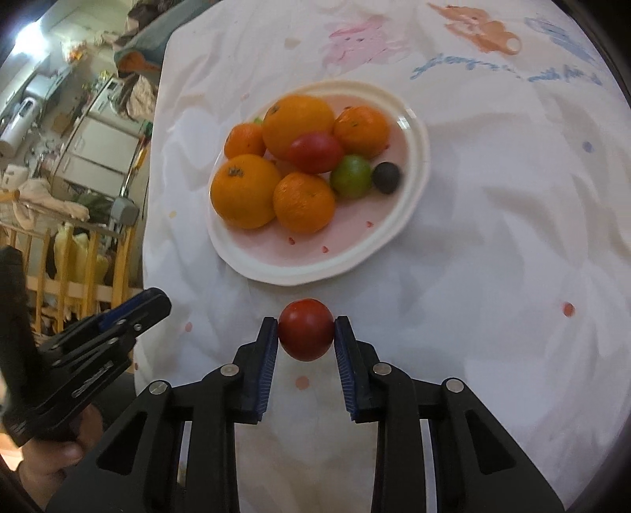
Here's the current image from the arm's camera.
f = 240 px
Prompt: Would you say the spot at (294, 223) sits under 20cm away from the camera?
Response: Yes.

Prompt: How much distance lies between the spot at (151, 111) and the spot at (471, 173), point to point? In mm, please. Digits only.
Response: 882

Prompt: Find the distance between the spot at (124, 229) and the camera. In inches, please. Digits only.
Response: 57.6

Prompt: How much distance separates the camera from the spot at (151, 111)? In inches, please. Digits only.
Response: 22.3

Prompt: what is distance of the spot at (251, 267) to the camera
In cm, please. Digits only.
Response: 17.7

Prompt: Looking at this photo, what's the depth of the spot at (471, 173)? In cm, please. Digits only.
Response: 12.7

